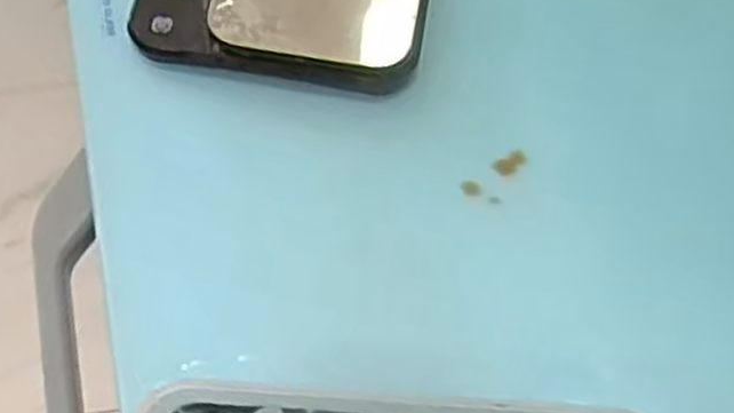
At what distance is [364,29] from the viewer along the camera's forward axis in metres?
0.58

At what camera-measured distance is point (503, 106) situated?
0.59 meters

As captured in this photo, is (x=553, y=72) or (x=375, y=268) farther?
(x=553, y=72)

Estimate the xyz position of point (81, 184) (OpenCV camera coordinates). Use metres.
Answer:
(-0.183, -0.014, 0.557)

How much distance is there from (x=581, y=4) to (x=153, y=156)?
30.9 cm

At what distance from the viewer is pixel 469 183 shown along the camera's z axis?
563 millimetres

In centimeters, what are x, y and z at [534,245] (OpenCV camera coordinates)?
(10.1, 2.3, 55.0)

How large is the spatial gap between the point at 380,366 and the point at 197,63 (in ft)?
0.76

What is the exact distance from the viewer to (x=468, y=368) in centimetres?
52.8

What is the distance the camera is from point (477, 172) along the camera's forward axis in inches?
22.31

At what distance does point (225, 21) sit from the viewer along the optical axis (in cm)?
56.6

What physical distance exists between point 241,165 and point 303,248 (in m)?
0.07

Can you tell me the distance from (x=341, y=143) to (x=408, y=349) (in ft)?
0.46

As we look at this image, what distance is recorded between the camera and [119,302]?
20.33 inches

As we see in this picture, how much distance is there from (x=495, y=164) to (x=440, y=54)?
0.293 ft

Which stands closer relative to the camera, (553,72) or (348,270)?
(348,270)

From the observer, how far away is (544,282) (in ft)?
1.78

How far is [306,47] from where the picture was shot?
0.57 m

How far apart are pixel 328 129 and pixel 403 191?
0.07 metres

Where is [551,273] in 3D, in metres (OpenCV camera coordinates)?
(0.110, 0.040, 0.544)

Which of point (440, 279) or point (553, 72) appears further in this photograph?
point (553, 72)
